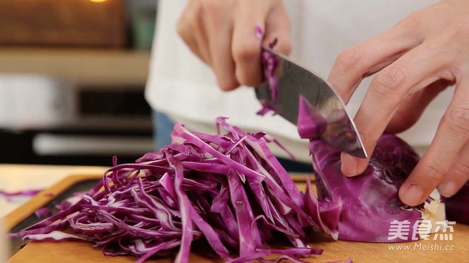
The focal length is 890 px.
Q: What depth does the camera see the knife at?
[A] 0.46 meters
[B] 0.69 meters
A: B
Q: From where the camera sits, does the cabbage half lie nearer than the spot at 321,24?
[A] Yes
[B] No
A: A
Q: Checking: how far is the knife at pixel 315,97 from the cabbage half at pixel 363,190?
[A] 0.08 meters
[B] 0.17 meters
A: A
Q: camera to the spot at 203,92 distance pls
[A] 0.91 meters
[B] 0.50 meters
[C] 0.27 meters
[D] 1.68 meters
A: A
